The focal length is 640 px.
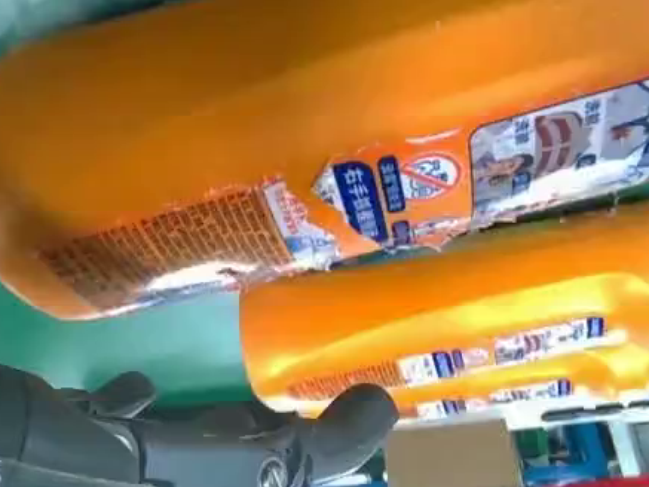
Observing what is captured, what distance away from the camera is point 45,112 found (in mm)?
148

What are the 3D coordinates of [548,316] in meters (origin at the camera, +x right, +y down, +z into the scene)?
(0.102, 0.035, 0.315)

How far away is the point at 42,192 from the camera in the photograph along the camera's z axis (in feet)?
0.487

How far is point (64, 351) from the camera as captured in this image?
49.3 cm

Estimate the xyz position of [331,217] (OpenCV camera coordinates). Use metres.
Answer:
(0.001, -0.006, 0.160)

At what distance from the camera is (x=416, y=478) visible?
3.758 feet

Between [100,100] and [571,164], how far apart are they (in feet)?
0.364

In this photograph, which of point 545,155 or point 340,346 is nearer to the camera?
point 545,155

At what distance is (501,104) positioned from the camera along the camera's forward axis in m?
0.144

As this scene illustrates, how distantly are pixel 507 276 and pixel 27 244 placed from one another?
0.743 ft

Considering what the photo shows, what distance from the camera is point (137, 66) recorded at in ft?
0.485

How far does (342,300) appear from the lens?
325 millimetres

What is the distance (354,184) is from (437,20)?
0.039 m

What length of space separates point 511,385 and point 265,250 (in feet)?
0.990

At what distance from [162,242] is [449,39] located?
81 millimetres

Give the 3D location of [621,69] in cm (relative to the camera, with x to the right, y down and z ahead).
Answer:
(6.1, -3.6, 14.4)

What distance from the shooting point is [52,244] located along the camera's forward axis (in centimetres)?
15.4

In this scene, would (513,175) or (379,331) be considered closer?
(513,175)

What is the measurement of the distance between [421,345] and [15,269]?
210 millimetres

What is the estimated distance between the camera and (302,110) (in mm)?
143

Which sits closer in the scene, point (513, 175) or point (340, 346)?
point (513, 175)
